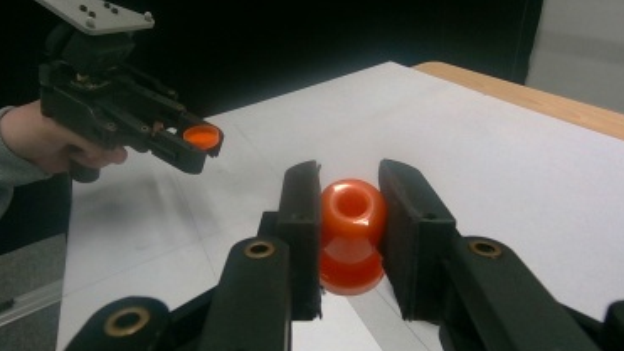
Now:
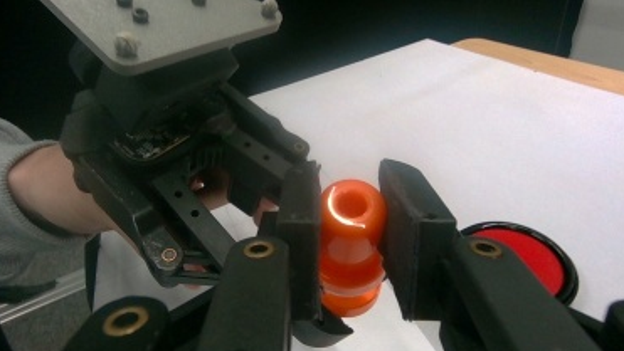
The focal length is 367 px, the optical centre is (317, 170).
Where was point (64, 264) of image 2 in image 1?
[24, 282]
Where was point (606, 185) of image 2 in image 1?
[537, 200]
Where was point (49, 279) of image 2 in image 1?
[6, 299]
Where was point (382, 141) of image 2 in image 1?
[344, 159]
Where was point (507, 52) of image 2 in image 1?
[462, 76]
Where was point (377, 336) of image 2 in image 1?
[330, 340]
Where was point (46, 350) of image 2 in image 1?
out of view
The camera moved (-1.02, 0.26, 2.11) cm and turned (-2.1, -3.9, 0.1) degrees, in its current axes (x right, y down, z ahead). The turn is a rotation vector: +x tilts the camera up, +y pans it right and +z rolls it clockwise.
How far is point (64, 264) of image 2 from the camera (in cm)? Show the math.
In image 1: (24, 282)
Lens distortion: small
With the camera's turn undone = (24, 282) rotated by (2.1, 3.9, -0.1) degrees = (66, 263)
Disparity in x = 66 - 64 = 2 px, too small to triangulate
Depth by eye ≈ 124.8 cm
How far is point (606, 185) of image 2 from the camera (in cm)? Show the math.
In image 1: (537, 200)
Lens distortion: small
With the camera's turn undone = (537, 200) rotated by (2.1, 3.9, -0.1) degrees = (572, 187)
Disparity in x = 572 - 606 = -34 px
Pixels from centre = 572 - 317 = 255 px
Depth = (focal length × move right - pixels from centre × move ahead) / disparity = (367 × (-1.02) - 255 × 2.11) / (-34) = (-374.34 - 538.05) / (-34) = -912.39 / (-34) = 26.8 cm
